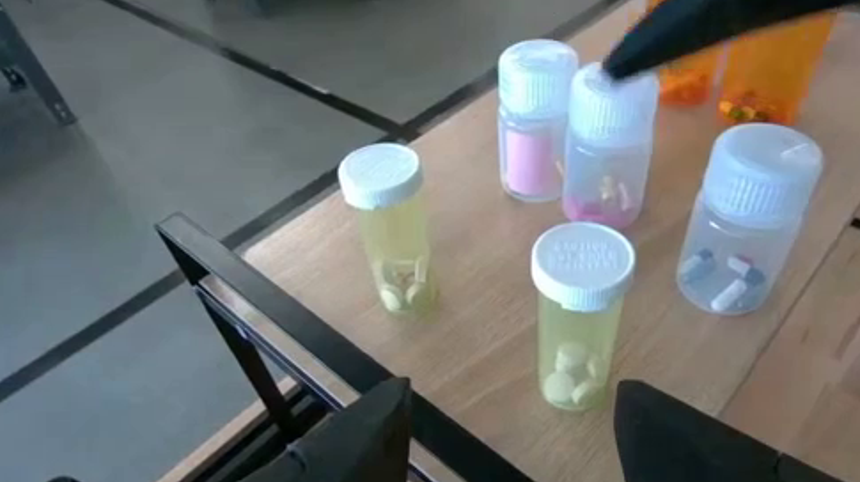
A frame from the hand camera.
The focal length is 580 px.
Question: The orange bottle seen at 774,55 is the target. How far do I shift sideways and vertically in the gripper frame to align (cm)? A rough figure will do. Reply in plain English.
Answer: Move 13cm right and 8cm up.

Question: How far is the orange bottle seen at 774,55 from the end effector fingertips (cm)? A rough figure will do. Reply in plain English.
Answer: 24cm.

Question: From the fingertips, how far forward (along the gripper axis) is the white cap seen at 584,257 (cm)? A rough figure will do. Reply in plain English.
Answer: Looks like 5cm.

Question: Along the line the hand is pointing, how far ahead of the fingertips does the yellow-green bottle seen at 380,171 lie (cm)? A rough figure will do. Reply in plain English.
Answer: I'd say 9cm.

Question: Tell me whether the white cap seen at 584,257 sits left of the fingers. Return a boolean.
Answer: false

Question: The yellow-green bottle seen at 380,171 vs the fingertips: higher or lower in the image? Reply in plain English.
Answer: The yellow-green bottle seen at 380,171 is higher in the image.

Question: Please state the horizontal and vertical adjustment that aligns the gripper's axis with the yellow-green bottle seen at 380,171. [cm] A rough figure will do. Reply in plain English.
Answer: The gripper should go 4cm left and 3cm up.

